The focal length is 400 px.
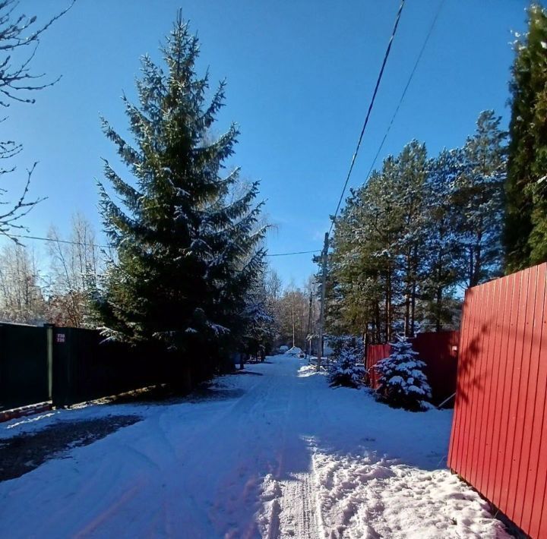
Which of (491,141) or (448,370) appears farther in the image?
(491,141)

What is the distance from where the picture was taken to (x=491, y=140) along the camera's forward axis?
16562mm

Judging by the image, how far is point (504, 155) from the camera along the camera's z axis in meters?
15.0

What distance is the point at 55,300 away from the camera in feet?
69.4

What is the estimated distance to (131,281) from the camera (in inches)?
403

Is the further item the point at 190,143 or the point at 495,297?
the point at 190,143

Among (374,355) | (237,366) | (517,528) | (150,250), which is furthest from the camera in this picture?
(237,366)

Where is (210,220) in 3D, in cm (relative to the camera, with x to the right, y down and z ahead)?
(-174, -136, 1118)

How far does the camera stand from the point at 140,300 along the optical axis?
33.1ft

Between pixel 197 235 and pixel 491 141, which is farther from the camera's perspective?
pixel 491 141

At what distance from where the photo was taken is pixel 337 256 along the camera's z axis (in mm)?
22656

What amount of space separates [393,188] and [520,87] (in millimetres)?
8094

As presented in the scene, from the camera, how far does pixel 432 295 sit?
1648 cm

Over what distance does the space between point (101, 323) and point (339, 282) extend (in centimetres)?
1379

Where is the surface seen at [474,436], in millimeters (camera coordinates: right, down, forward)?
(1986, 1656, 3990)

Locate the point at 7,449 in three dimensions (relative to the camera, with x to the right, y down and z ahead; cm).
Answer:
(-358, 242, 543)

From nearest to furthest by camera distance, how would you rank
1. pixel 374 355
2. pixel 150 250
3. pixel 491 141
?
pixel 150 250
pixel 374 355
pixel 491 141

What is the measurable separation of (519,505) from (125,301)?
9.11 metres

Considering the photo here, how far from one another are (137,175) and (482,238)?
12783 mm

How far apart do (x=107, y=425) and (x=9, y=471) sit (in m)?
2.51

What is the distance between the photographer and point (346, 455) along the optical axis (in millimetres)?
5477

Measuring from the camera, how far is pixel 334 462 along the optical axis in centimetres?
508

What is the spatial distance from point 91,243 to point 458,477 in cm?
2762
